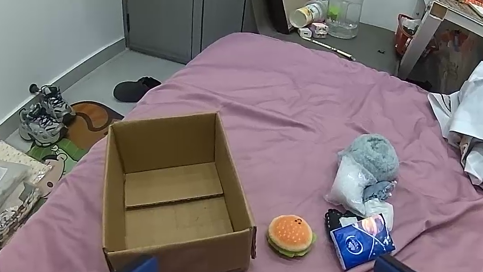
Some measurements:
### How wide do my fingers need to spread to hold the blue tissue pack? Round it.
Approx. 5cm

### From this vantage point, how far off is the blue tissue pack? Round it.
Approx. 39cm

